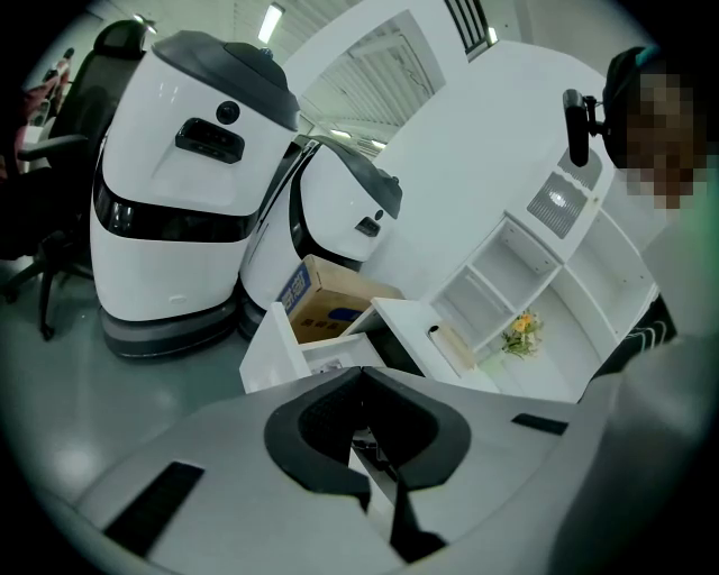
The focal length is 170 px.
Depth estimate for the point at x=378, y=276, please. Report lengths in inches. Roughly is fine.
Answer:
45
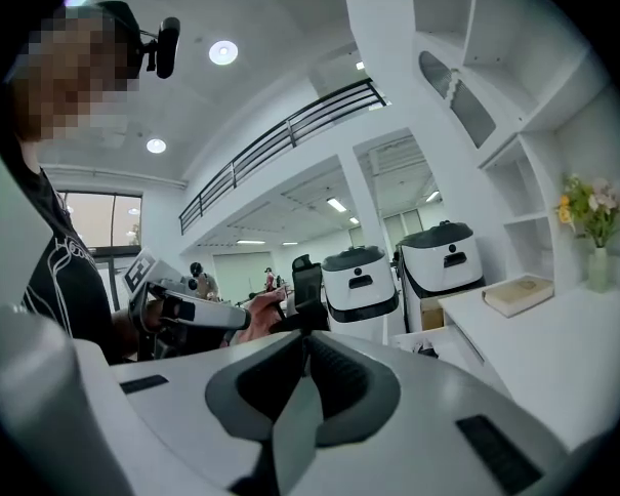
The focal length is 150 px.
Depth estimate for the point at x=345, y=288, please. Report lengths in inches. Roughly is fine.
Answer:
43
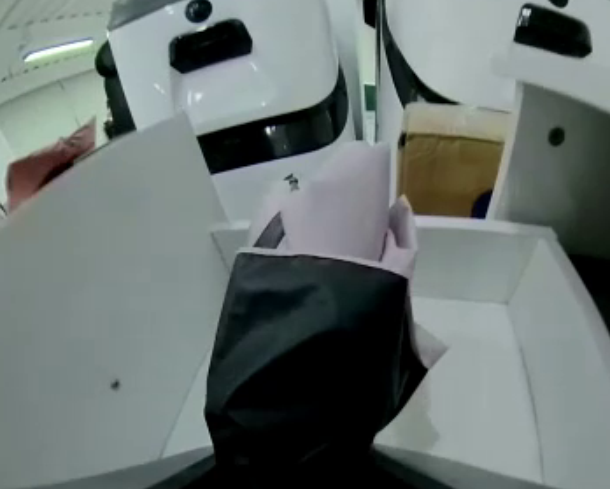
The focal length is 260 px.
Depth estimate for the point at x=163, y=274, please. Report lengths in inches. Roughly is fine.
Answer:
8
